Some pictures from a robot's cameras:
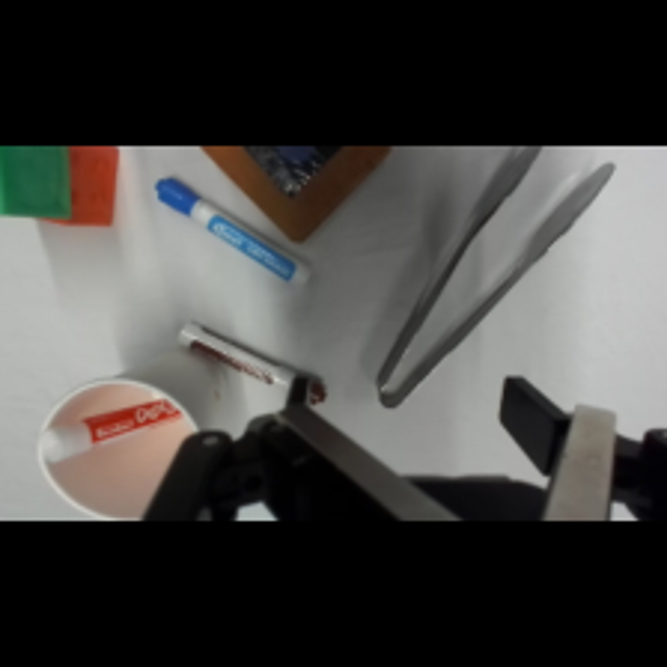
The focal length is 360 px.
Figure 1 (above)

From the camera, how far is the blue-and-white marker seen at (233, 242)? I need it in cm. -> About 25.9 cm.
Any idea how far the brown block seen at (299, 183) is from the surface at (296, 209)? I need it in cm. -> About 1.6 cm.
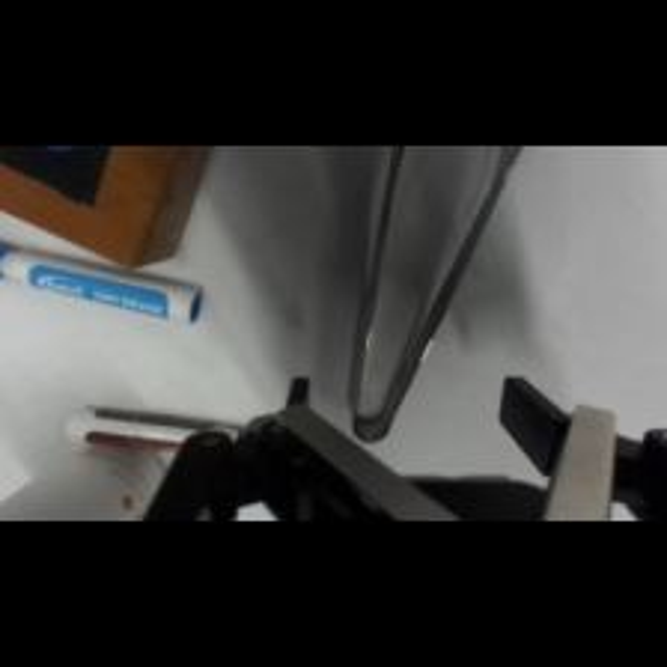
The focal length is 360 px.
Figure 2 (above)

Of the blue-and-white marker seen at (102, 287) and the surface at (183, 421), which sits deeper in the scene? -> The surface at (183, 421).
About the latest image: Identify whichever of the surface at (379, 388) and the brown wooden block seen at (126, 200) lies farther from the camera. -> The surface at (379, 388).
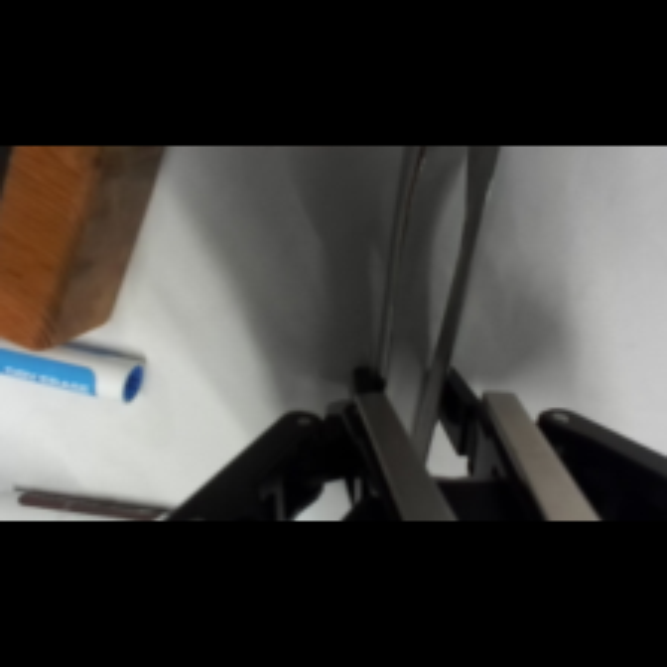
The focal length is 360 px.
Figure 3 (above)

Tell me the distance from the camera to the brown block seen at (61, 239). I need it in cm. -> About 10.9 cm.
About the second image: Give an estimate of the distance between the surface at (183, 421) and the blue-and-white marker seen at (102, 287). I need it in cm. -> About 8.8 cm.
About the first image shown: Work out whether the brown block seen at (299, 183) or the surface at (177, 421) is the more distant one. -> The surface at (177, 421).
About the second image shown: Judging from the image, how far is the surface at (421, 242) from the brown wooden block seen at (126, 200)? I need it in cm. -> About 13.4 cm.
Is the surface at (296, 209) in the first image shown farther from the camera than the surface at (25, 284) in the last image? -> Yep.
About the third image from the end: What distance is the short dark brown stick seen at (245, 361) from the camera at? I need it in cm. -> About 28.2 cm.
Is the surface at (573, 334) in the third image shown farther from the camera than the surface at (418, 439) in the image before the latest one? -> Nope.
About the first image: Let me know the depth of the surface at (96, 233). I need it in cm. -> About 26.8 cm.
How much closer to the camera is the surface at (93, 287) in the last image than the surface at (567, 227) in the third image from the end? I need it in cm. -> 14.1 cm.
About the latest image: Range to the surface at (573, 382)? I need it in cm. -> About 15.6 cm.
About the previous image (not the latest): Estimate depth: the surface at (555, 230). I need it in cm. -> About 18.2 cm.
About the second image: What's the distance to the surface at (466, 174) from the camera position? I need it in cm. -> About 17.5 cm.
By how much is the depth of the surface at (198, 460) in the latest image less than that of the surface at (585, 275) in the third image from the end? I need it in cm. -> 11.5 cm.
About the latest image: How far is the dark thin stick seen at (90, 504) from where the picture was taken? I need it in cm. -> About 17.9 cm.
